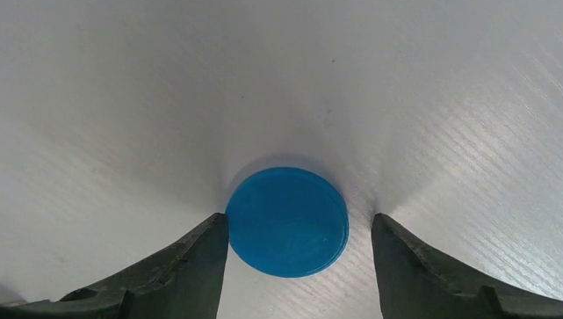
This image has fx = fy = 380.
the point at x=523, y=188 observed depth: 13.7 cm
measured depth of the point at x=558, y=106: 12.4 cm
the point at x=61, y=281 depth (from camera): 18.5 cm
